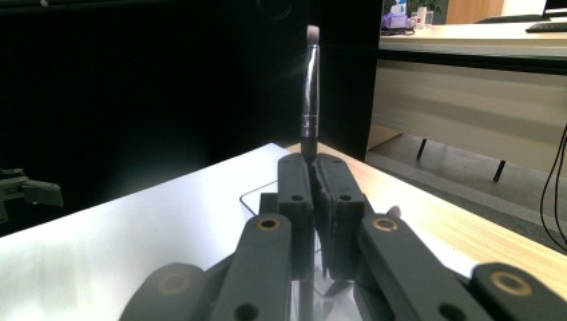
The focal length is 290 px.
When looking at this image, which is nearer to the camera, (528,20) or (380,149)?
(528,20)

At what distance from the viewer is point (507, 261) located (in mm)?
323

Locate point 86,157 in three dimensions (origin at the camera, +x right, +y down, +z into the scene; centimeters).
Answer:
(-48.3, -0.7, 70.8)

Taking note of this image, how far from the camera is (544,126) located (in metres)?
1.08

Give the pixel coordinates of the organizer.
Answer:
(258, 194)

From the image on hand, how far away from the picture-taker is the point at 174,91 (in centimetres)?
78.1

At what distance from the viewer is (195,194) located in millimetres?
475

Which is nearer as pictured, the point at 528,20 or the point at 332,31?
the point at 332,31

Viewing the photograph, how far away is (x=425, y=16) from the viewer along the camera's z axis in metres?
1.67

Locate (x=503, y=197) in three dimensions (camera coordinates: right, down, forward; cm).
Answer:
(108.5, 18.4, 142.0)

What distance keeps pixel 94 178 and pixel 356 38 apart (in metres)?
1.04

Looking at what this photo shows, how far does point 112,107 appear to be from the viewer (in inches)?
27.92

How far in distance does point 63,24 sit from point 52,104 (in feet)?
0.57

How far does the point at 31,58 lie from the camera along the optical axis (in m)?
0.60

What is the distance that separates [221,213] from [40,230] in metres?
0.27

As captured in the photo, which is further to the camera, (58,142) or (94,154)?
(94,154)

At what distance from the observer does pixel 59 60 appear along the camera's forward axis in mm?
624

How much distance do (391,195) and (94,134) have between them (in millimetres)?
686
